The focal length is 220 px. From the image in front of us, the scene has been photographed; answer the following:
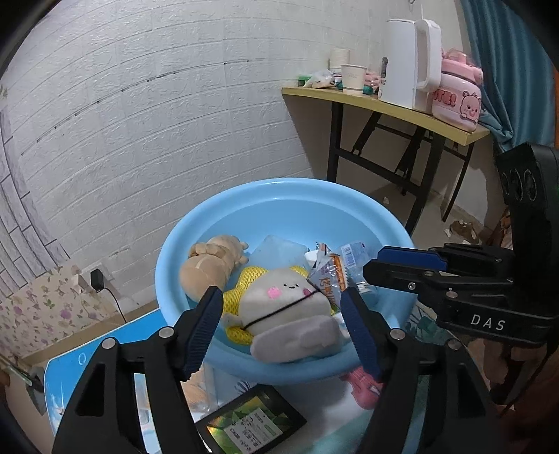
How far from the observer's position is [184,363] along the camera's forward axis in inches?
2.41

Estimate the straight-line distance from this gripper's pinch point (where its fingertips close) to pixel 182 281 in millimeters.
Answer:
97

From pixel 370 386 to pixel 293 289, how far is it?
0.451 ft

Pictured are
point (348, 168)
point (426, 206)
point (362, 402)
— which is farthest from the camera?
point (426, 206)

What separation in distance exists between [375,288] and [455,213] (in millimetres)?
1577

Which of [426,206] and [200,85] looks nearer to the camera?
[200,85]

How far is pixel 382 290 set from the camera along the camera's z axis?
7.26 inches

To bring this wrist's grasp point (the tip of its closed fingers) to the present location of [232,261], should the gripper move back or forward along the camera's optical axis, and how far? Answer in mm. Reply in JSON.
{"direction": "forward", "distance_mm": 85}

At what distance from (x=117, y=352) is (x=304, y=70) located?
0.841m

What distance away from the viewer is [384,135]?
3.345 ft

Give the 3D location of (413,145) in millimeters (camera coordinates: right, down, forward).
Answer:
(411, -273, 533)

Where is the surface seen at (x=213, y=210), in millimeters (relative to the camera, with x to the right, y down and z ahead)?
(-86, -30, 264)

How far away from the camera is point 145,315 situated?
23.7 cm

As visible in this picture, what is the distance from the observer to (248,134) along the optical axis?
64.7cm

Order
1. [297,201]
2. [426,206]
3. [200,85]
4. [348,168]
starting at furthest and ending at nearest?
[426,206] → [348,168] → [200,85] → [297,201]

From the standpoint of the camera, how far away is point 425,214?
4.035ft

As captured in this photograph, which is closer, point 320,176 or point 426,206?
point 320,176

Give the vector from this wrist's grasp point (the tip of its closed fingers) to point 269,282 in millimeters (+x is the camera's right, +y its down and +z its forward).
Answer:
(-10, 6, 46)

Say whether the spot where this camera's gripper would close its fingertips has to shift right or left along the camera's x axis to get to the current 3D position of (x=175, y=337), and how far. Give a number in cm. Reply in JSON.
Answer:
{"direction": "left", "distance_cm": 4.1}

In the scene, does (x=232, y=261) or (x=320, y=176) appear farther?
(x=320, y=176)

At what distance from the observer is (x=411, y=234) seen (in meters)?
0.608

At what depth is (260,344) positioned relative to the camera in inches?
4.05

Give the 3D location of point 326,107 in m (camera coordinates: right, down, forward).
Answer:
(0.182, -0.510, 0.743)

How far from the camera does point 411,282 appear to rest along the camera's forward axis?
0.376 feet

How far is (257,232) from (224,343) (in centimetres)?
17.0

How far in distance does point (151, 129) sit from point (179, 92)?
12.8 centimetres

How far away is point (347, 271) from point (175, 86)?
0.607m
